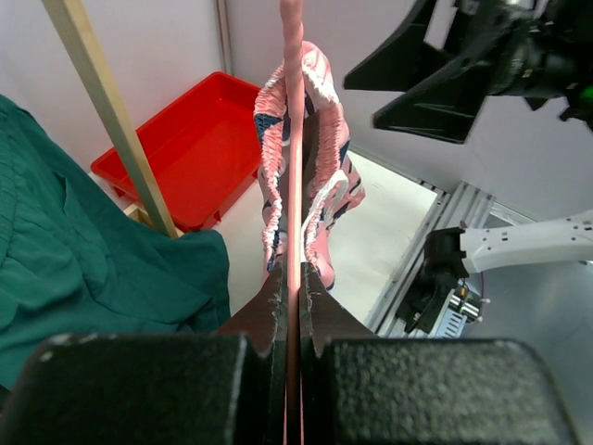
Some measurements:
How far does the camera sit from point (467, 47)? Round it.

27 cm

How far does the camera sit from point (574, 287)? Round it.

73 cm

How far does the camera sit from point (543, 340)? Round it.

66 cm

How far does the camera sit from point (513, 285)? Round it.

73 cm

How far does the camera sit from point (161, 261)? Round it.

62 cm

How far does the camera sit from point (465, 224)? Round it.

79 cm

